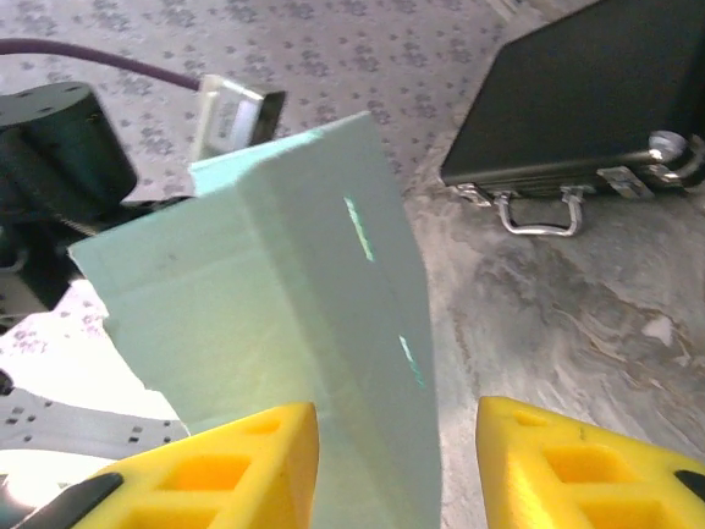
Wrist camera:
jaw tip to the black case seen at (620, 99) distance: 0.362 metres
